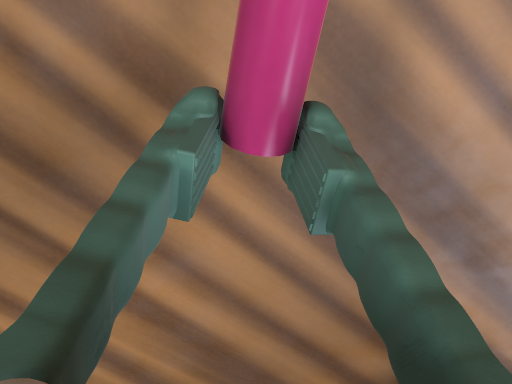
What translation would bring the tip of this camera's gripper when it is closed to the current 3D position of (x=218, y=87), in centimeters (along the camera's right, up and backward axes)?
(-2.0, 3.7, -9.0)

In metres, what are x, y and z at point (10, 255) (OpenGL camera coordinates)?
(-0.173, -0.045, -0.337)

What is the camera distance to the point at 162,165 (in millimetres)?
132

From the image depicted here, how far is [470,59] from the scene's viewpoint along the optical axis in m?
0.257

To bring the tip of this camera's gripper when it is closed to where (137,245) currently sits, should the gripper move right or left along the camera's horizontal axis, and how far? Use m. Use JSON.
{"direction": "left", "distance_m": 0.027}

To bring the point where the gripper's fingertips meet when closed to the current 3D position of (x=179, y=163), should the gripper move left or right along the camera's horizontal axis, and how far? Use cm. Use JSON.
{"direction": "left", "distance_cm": 2.1}

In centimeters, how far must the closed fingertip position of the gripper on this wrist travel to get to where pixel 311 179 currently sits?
3.4

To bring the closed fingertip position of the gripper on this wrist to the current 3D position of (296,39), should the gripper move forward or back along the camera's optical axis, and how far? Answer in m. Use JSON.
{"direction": "back", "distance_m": 0.039}

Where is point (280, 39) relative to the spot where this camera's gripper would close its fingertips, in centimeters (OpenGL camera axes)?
(0.7, 2.3, 4.0)

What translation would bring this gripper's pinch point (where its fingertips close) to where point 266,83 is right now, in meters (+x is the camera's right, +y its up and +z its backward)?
(0.004, 0.012, 0.033)

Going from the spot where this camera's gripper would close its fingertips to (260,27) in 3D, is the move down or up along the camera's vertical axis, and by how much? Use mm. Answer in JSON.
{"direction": "up", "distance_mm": 26}

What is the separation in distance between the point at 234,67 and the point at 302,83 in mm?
21

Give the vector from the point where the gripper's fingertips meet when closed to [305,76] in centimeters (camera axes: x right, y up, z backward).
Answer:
(1.6, 1.5, 2.9)

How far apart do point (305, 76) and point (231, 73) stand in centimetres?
2.3

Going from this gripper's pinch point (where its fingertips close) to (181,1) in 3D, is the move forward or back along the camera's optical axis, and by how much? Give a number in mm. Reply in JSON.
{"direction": "forward", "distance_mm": 64}

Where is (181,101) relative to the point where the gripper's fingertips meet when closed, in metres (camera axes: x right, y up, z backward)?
(-0.024, 0.009, 0.018)

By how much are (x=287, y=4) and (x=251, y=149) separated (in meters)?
0.045

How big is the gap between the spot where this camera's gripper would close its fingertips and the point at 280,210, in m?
0.144

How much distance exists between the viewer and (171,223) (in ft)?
1.054

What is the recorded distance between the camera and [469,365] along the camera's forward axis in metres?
0.090
